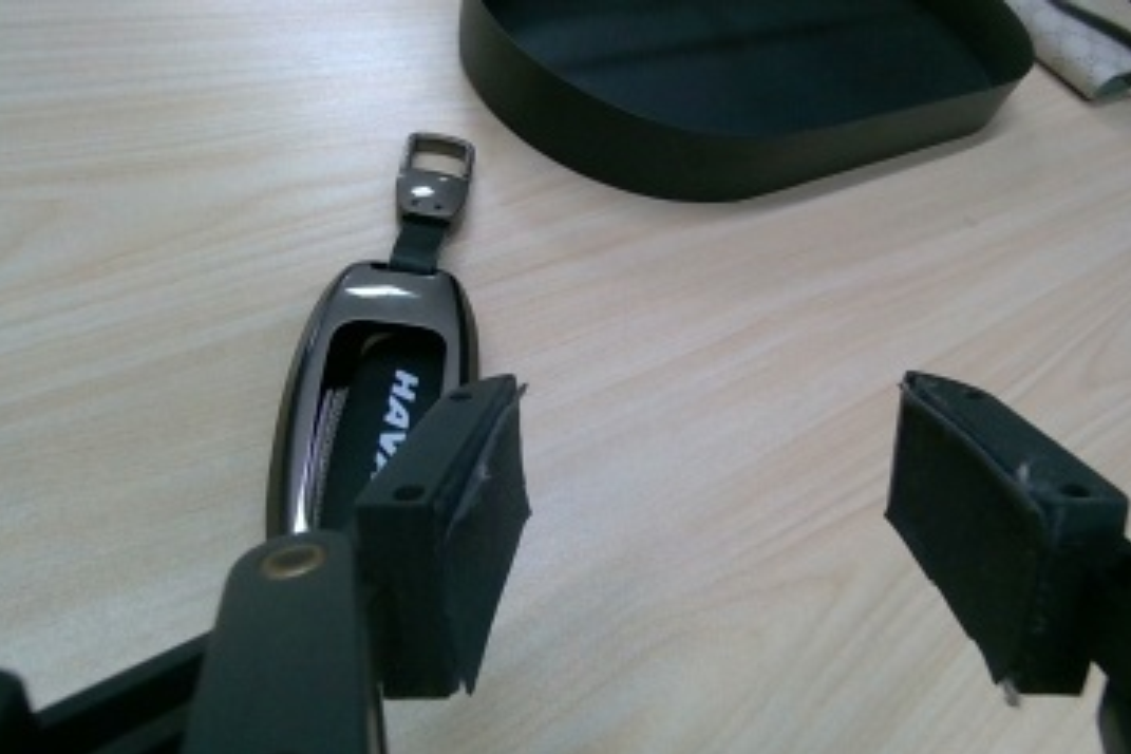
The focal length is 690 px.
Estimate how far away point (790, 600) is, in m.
0.171
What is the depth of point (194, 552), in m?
0.141
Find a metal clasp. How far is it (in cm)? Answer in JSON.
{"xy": [435, 172], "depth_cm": 21.0}
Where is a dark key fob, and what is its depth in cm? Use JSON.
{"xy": [388, 356], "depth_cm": 15.9}
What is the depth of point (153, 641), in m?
0.131
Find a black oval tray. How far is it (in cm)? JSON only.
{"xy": [701, 99], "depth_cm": 28.1}
